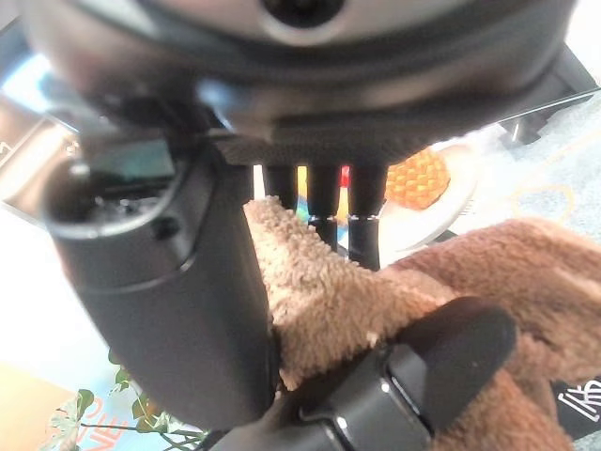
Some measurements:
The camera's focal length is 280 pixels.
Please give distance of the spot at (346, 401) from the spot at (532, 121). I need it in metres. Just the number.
0.935
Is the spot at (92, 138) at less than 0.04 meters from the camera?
No
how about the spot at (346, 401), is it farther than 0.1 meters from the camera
No
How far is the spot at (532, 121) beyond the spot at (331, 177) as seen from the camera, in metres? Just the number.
0.589
